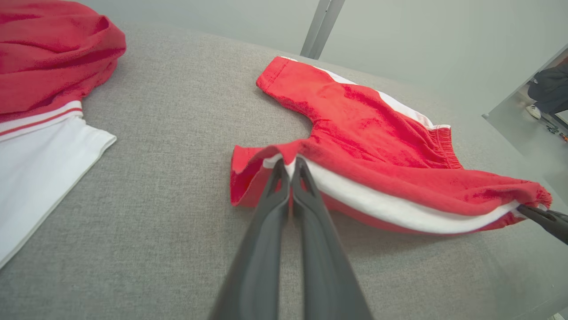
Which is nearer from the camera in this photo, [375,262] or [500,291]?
[375,262]

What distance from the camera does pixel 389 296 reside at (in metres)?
0.188

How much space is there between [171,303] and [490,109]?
4.913ft

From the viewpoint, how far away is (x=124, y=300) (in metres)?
0.131

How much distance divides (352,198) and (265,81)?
20.4 cm

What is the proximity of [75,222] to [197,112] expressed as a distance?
0.457ft

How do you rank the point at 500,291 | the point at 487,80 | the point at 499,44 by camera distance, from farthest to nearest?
1. the point at 487,80
2. the point at 499,44
3. the point at 500,291

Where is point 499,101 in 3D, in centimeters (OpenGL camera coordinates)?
(107.9, 25.9, -103.1)

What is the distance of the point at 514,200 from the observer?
0.219 meters

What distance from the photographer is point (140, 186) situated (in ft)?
0.560

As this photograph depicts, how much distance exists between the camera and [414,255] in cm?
21.7

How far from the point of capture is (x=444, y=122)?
1.406ft

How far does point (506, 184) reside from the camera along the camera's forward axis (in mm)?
221

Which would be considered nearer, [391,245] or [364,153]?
[391,245]

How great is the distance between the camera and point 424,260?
0.712 feet

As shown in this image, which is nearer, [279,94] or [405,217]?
[405,217]

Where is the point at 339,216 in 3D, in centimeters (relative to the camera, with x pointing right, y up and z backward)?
(5.5, -6.2, -21.2)

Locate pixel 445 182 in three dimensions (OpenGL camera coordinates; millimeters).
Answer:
(177, -32, -233)

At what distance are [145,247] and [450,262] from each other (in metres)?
0.293

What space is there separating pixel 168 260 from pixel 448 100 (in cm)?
69.3

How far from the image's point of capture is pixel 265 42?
68.8 centimetres

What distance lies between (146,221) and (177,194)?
29 millimetres

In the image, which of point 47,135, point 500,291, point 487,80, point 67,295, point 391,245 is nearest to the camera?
point 67,295
